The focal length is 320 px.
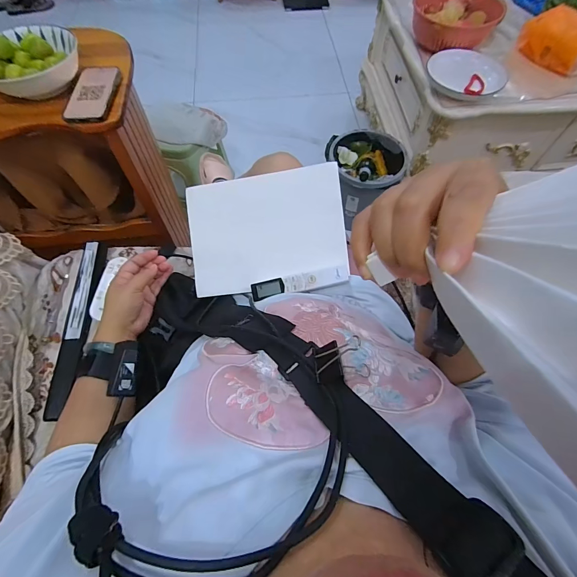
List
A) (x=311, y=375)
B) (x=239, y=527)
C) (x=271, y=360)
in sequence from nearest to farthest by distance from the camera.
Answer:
(x=239, y=527) → (x=311, y=375) → (x=271, y=360)

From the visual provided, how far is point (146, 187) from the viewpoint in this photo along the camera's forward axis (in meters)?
0.726

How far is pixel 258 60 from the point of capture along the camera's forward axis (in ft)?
6.881

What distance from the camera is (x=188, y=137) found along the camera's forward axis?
3.751 feet

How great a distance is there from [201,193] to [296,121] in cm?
153.8

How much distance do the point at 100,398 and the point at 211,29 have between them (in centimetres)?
261.0

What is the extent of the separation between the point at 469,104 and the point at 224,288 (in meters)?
0.870

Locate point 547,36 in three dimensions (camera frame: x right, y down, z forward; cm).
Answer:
(77.7, -75.7, 95.2)

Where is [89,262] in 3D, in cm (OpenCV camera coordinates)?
(-38.6, -5.0, 61.6)

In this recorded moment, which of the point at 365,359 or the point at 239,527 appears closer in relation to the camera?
the point at 239,527

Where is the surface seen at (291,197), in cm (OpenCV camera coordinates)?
(0.5, -14.9, 52.0)

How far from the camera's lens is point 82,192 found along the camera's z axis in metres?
0.744

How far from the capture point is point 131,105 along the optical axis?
2.258 feet

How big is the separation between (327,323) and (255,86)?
2121mm

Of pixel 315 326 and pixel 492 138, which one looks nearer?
pixel 315 326

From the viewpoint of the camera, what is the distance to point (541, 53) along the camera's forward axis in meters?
0.976

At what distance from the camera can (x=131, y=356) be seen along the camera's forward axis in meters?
0.417

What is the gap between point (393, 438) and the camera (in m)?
0.239

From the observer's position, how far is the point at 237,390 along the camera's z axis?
28.0 cm

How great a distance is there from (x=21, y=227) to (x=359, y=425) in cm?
94.2

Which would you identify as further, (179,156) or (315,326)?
(179,156)

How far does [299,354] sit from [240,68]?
2.344 metres

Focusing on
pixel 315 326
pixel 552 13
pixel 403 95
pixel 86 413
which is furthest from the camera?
pixel 403 95
